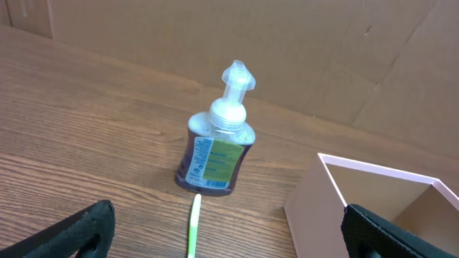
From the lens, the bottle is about 256 millimeters away.
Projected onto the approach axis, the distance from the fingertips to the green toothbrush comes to 145 millimeters.
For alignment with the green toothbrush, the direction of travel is left.
